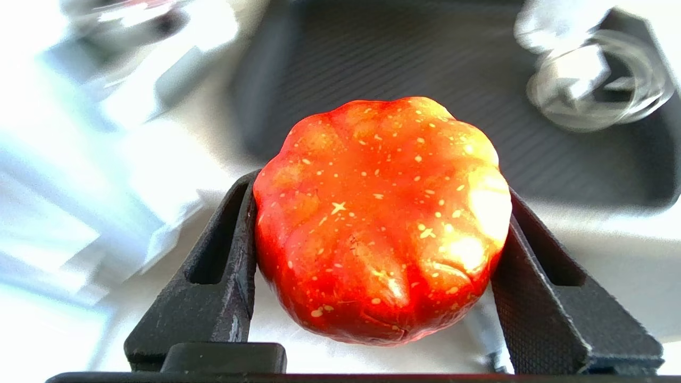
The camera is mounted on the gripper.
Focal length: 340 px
Looking at this photo, what's the depth of point column 557, row 224?
11.8 in.

Camera-to-point column 143, row 160 range?
13.7 in.

distance camera point column 136, row 38
14.8 in.

